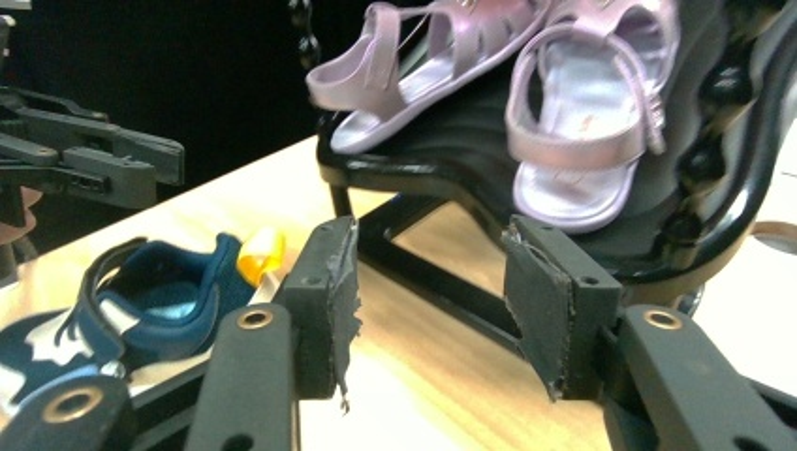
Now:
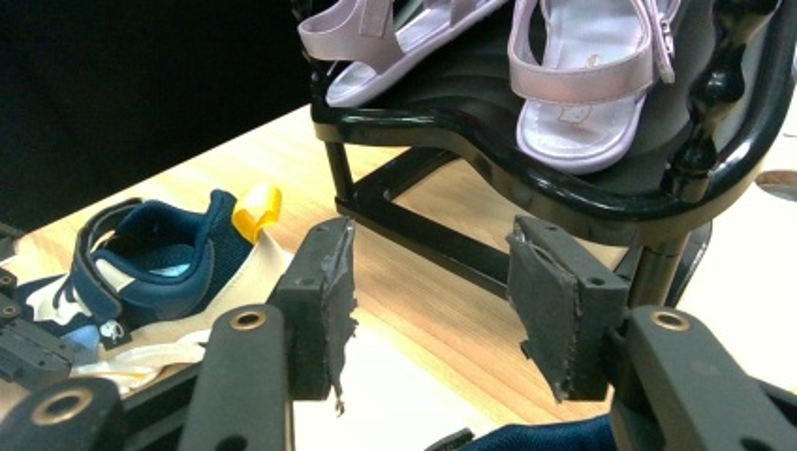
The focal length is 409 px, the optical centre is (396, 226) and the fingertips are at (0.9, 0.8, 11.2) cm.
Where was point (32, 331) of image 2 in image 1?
[33, 370]
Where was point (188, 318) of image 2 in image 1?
[190, 358]
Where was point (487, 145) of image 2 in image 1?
[485, 198]
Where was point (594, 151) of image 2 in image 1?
[588, 213]
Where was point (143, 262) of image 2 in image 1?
[147, 303]
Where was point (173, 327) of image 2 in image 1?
[175, 367]
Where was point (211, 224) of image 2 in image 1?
[217, 268]
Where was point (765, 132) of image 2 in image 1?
[750, 203]
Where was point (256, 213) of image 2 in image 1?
[260, 257]
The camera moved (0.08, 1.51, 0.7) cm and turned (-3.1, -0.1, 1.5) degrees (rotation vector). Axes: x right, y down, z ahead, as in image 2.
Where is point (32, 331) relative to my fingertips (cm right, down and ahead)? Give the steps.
Same point in image 1: (33, 370)
Lens distortion: small
With the camera's turn undone = (33, 370) rotated by (3.1, 0.1, -1.5) degrees = (44, 355)
Parallax in y = 355 − 331 = 24 px
Pixels from centre = 355 − 226 = 129 px
Depth = (focal length × move down − pixels from centre × move ahead) ÷ parallax = (409 × 1.51 − 129 × 0.7) ÷ 24 = (617.59 − 90.3) ÷ 24 = 527.29 ÷ 24 = 22.0 cm
Right of the camera ≈ -19.8 cm
Down from the camera ≈ 5.7 cm
Offset = (right, down, depth) − fingertips = (-19.8, 5.7, 22.0) − (0.9, 0.8, 11.2) = (-20.7, 4.9, 10.8) cm
Between the fingers? no
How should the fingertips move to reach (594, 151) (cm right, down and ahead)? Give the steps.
Same point in image 1: (588, 213)
Lens distortion: small
With the camera's turn undone = (588, 213) rotated by (3.1, 0.1, -1.5) degrees = (589, 186)
Parallax in y = 186 − 151 = 35 px
Pixels from centre = 186 − 226 = -40 px
Depth = (focal length × move down − pixels from centre × move ahead) ÷ parallax = (409 × 1.51 − (-40) × 0.7) ÷ 35 = (617.59 − (-28)) ÷ 35 = 645.59 ÷ 35 = 18.4 cm
Right of the camera = (x − centre x) × depth ÷ focal length = (594 − 396) × 18.4 ÷ 409 = 8.9 cm
Down from the camera = (y − centre y) × depth ÷ focal length = (151 − 226) × 18.4 ÷ 409 = -3.4 cm
Offset = (right, down, depth) − fingertips = (8.9, -3.4, 18.4) − (0.9, 0.8, 11.2) = (8.0, -4.2, 7.2) cm
Between the fingers? no
